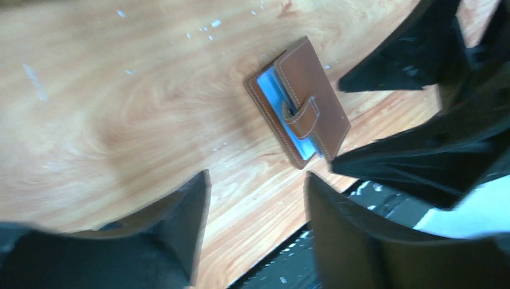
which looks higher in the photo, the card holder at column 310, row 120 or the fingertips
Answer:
the card holder at column 310, row 120
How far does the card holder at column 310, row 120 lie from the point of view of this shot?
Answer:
21.7 centimeters
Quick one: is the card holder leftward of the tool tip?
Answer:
no
